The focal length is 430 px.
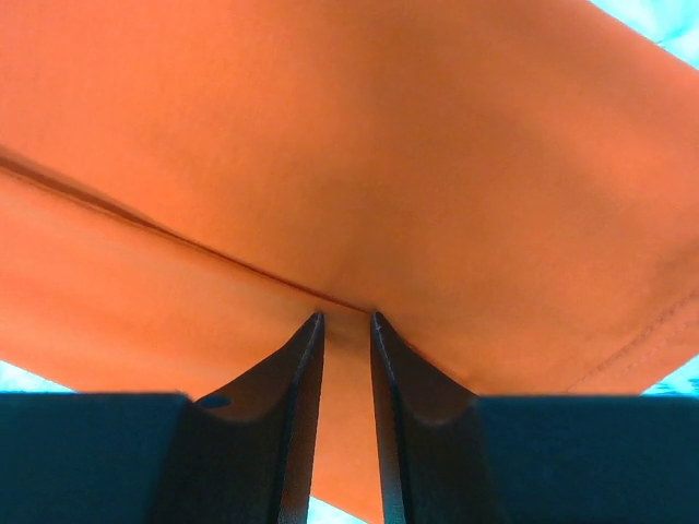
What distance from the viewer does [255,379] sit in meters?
0.087

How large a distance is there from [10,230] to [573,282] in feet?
0.641

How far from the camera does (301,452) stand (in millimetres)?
93

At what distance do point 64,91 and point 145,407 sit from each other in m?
0.130

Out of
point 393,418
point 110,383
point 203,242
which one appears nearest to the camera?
point 393,418

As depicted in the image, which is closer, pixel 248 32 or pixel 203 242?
pixel 248 32

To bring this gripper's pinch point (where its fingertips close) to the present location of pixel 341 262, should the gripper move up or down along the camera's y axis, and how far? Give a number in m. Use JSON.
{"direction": "up", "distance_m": 0.021}

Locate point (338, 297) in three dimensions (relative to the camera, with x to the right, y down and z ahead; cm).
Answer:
(-0.4, 1.1, 14.8)

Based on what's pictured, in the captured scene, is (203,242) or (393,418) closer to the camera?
(393,418)

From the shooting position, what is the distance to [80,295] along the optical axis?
0.537 feet

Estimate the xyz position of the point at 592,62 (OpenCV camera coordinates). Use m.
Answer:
(0.059, -0.049, 0.102)

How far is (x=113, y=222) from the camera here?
0.477 ft

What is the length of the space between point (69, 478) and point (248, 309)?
129 millimetres

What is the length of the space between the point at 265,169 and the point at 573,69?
8.6 centimetres

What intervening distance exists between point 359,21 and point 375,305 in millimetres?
86

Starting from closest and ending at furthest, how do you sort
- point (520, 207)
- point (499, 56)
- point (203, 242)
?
point (499, 56) < point (520, 207) < point (203, 242)

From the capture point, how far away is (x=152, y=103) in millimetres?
123

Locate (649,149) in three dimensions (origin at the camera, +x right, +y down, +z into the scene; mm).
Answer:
(79, -31, 111)

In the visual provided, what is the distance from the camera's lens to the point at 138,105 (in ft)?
0.407

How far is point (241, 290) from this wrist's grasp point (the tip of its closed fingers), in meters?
0.039

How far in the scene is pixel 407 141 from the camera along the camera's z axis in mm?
119

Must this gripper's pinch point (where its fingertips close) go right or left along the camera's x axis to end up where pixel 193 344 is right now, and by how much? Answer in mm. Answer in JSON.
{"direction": "left", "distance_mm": 60}

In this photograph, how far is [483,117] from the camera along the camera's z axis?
11.3 cm

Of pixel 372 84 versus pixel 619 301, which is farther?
pixel 619 301

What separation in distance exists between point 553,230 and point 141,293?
0.144 meters

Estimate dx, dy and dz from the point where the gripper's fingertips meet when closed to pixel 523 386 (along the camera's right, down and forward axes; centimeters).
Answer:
(6.6, 2.6, 1.0)

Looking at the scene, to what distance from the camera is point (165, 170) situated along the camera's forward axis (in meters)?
0.134
